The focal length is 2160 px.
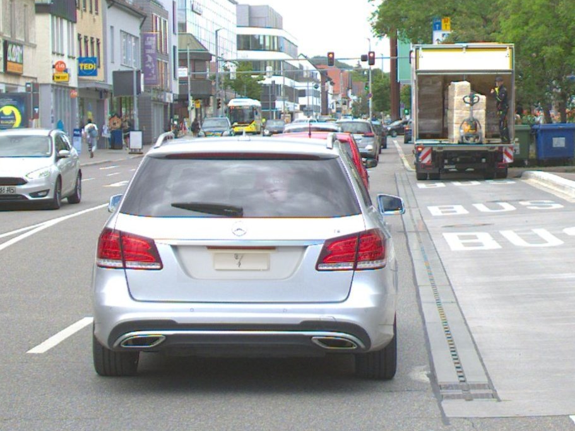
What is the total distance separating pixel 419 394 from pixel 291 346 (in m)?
1.10

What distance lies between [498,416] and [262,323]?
1.38 metres

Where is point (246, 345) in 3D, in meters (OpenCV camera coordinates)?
(-0.22, 0.70, 11.80)

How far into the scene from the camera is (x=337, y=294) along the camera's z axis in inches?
468

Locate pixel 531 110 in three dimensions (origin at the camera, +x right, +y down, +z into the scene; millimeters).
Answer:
(6777, -2889, 59837)

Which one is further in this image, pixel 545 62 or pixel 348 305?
pixel 545 62

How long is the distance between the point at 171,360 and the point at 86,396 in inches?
23.9

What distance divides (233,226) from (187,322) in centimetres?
58

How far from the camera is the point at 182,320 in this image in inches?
464

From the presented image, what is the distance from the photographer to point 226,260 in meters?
11.9

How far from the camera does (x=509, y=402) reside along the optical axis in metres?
12.3

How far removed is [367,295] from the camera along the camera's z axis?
11890 mm

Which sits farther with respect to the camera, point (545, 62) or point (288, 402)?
point (545, 62)

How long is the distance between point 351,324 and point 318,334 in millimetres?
186

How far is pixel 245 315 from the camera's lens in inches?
462

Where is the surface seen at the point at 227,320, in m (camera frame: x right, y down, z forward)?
(-0.33, 0.57, 11.80)

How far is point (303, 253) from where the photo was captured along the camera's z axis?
470 inches

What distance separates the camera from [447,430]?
11023 millimetres

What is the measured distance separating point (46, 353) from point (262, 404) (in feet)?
10.1

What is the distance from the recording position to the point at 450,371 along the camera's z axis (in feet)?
45.6
